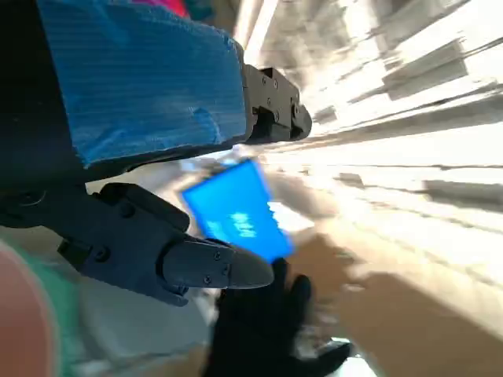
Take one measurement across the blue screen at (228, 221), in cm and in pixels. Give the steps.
Real span ≈ 37.6 cm
Opposite edges: (202, 233), (269, 205)
Span in pixels = √((269 - 202)² + (233 - 205)²) = 73 px
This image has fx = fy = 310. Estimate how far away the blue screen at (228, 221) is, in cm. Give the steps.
Distance from the camera = focal length · real span / span in pixels = 310 · 37.6 / 73 = 159.7 cm
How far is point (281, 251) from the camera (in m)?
1.68
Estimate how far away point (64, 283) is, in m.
0.55
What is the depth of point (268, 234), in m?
1.62
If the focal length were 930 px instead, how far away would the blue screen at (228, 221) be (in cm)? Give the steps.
Distance from the camera = focal length · real span / span in pixels = 930 · 37.6 / 73 = 479.0 cm
